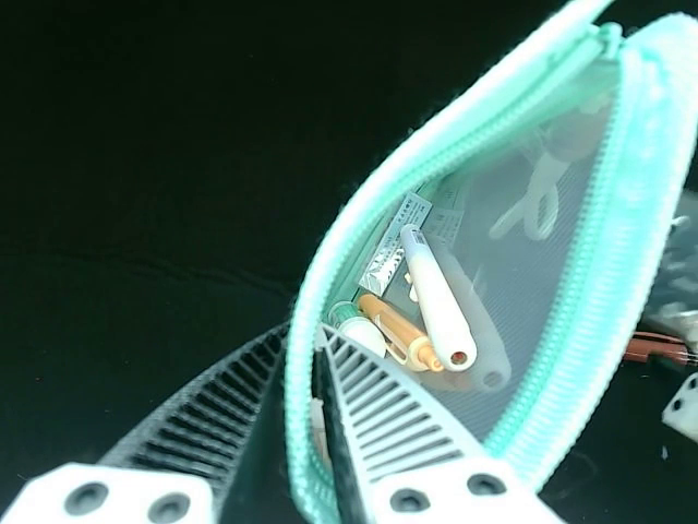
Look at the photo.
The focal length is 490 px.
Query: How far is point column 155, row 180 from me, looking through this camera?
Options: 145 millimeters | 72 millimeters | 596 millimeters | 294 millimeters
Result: 294 millimeters
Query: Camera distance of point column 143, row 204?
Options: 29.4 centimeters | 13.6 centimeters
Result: 29.4 centimeters
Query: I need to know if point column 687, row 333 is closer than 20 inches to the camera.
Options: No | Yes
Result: Yes
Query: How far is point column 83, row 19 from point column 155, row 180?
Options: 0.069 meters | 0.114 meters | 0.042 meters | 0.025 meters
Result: 0.114 meters
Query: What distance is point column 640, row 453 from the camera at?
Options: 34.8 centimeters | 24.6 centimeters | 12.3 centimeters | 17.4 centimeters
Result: 24.6 centimeters
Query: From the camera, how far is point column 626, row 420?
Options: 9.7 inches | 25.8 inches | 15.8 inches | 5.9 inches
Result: 9.7 inches
